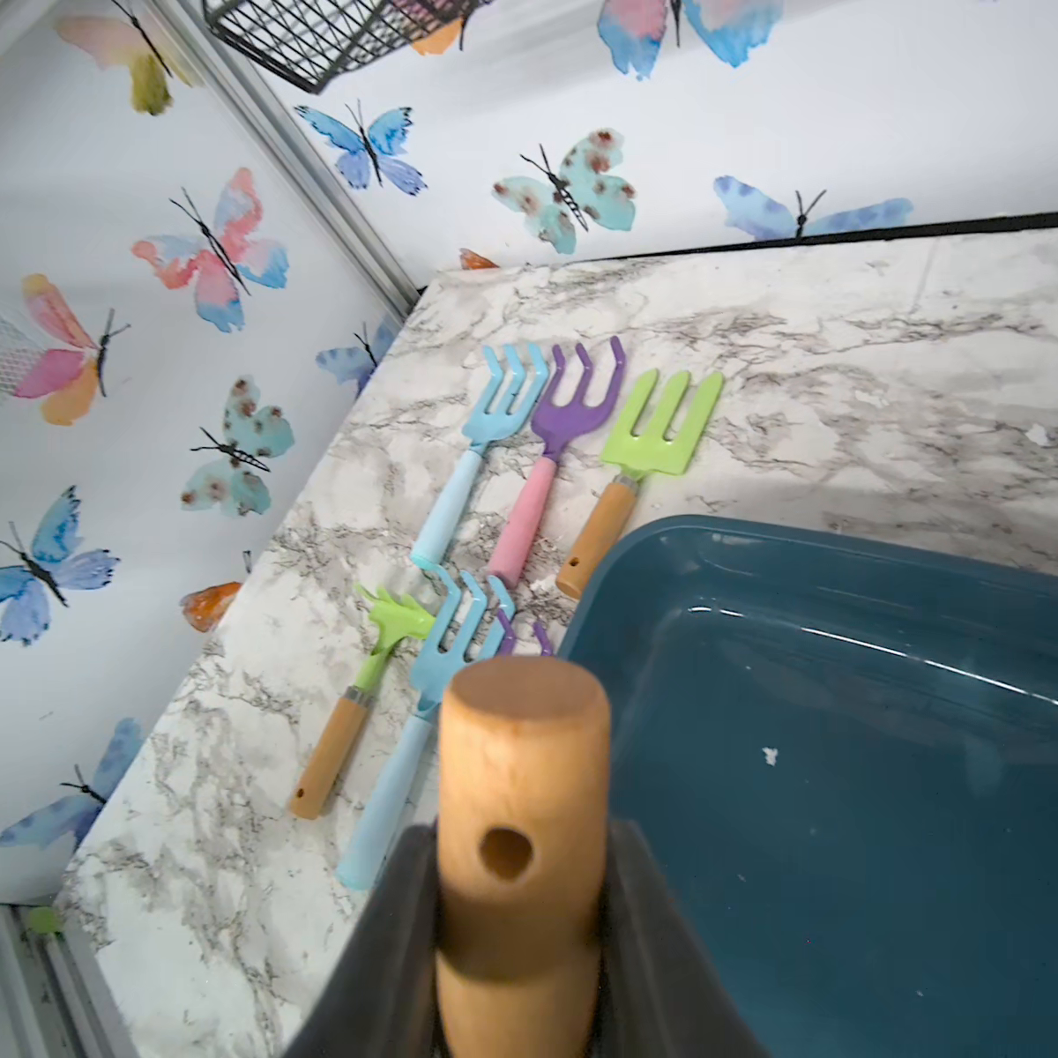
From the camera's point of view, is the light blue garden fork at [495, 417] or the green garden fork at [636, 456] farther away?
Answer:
light blue garden fork
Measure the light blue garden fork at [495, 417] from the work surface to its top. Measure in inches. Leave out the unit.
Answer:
0.7
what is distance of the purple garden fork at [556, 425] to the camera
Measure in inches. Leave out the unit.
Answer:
19.2
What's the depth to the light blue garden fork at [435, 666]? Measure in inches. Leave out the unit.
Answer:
17.0
